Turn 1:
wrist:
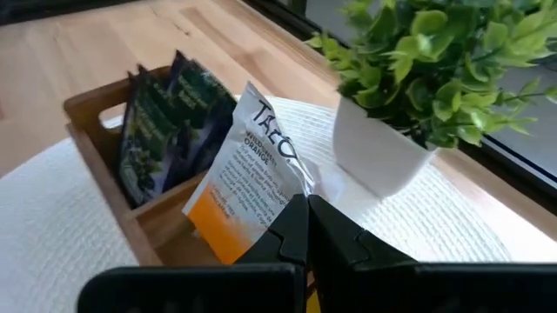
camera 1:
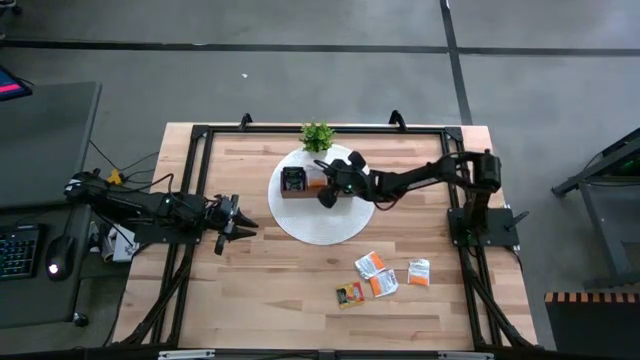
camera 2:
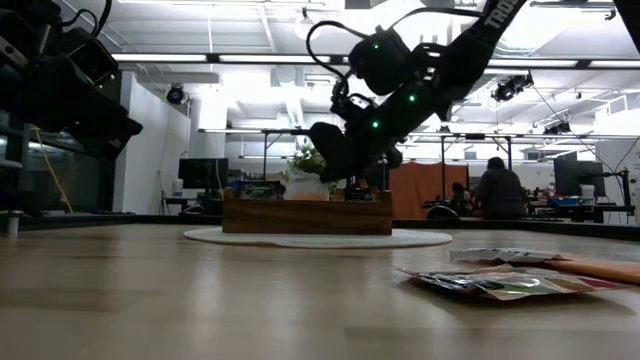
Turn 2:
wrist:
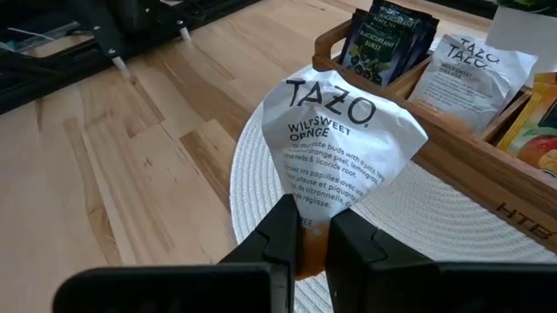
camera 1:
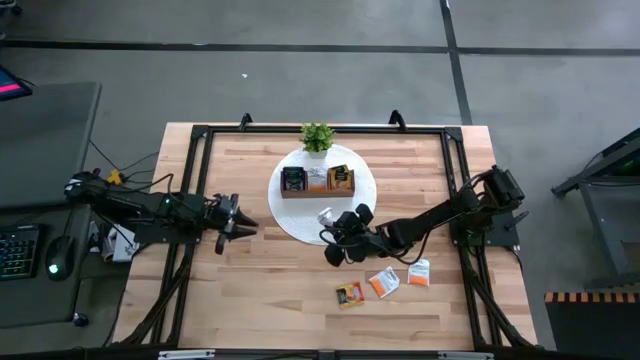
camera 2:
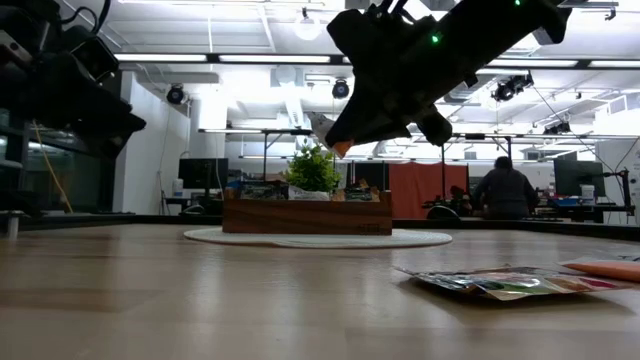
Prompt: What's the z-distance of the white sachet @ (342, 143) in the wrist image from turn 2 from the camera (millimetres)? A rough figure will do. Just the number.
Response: 89

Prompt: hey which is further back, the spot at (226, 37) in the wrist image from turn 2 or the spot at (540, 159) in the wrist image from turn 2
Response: spot at (226, 37) in the wrist image from turn 2

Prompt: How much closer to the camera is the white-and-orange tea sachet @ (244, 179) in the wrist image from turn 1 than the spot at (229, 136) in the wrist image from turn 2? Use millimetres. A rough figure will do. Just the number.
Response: 164

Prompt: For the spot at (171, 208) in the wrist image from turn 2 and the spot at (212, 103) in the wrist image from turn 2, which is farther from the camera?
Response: spot at (212, 103) in the wrist image from turn 2

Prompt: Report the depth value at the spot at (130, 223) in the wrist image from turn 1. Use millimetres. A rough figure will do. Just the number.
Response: 137

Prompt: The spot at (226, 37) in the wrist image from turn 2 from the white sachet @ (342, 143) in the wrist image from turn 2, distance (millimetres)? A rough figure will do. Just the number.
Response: 399

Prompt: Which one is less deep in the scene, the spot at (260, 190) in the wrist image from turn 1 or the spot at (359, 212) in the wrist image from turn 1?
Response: spot at (260, 190) in the wrist image from turn 1

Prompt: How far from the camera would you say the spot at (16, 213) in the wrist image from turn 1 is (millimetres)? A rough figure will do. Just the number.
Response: 185

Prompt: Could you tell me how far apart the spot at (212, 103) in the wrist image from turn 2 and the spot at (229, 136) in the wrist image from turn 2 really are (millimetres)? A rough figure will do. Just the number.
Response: 62

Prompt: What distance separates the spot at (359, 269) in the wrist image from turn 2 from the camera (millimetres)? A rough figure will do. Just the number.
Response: 62

